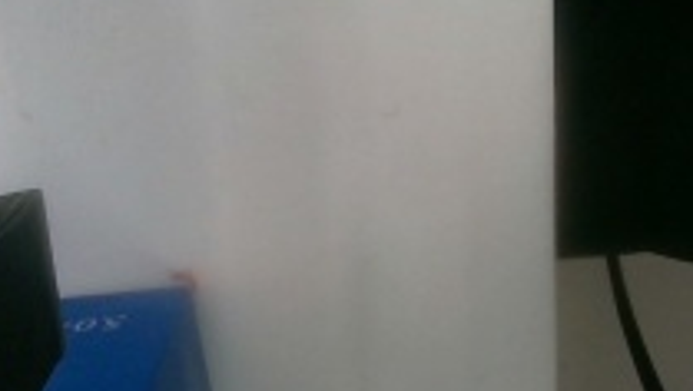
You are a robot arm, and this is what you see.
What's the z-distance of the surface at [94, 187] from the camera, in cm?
26.8 cm
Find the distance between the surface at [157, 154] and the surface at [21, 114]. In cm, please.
5.0 cm
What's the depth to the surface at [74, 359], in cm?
23.0 cm
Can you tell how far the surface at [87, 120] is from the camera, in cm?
26.1 cm
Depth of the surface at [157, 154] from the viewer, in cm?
26.6 cm
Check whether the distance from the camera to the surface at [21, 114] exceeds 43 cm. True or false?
false
